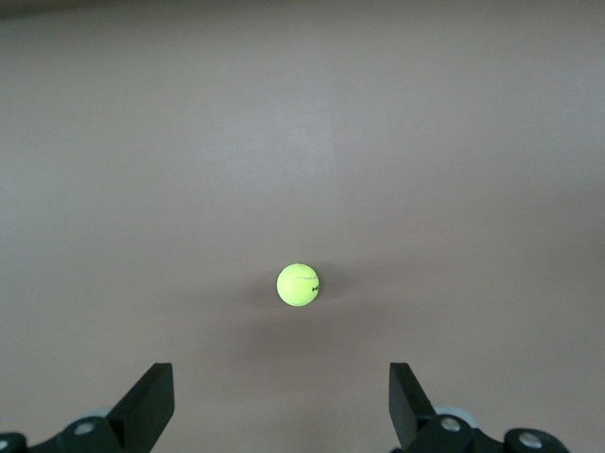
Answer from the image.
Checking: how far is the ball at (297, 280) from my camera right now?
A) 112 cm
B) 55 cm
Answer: B)
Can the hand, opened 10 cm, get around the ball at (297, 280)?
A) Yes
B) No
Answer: A)
